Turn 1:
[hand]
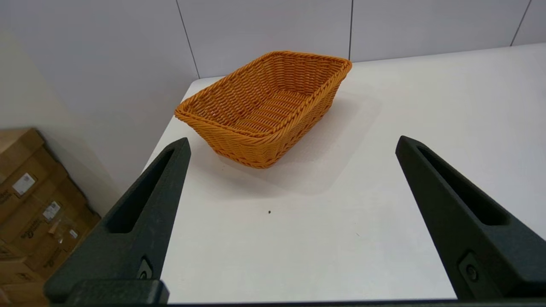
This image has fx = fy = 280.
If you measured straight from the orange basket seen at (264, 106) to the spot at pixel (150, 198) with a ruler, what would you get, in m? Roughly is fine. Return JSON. {"estimate_m": 0.50}
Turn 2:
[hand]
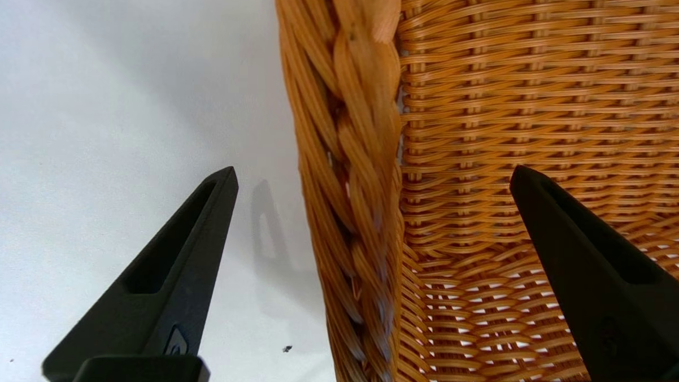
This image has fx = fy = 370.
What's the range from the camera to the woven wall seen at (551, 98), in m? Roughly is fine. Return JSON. {"estimate_m": 0.14}
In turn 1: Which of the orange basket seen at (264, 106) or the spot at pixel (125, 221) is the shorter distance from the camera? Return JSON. {"estimate": "spot at pixel (125, 221)"}
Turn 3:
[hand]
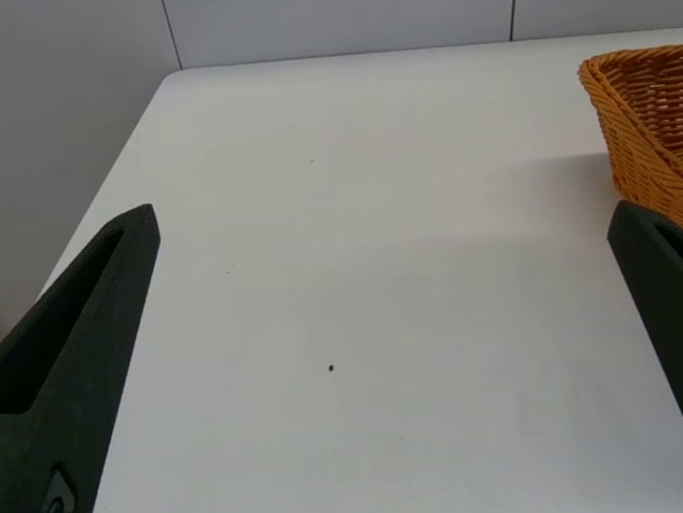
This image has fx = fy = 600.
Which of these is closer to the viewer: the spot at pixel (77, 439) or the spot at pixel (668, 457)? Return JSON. {"estimate": "spot at pixel (77, 439)"}
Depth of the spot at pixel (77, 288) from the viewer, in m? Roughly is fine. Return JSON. {"estimate_m": 0.10}
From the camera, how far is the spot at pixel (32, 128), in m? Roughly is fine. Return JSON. {"estimate_m": 0.78}
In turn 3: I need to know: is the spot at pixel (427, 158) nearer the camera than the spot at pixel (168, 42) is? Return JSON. {"estimate": true}
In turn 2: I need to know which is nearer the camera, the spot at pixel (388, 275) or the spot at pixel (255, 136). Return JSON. {"estimate": "spot at pixel (388, 275)"}
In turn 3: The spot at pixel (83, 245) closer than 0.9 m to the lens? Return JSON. {"estimate": true}
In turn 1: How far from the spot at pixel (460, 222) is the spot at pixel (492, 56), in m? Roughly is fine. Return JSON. {"estimate_m": 0.79}
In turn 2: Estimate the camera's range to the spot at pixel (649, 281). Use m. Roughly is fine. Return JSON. {"estimate_m": 0.07}
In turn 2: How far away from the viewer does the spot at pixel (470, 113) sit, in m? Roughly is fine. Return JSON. {"estimate_m": 0.14}
